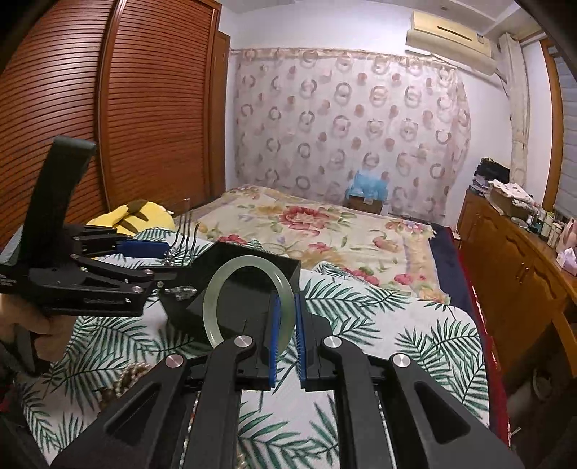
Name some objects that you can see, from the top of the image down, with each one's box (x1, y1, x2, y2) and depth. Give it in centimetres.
1. patterned curtain: [235, 49, 470, 222]; 183.7 cm
2. floral blanket: [194, 186, 450, 304]; 95.7 cm
3. cardboard box: [346, 195, 383, 214]; 178.4 cm
4. yellow plush toy: [88, 200, 175, 236]; 63.2 cm
5. black open box: [153, 242, 301, 344]; 30.0 cm

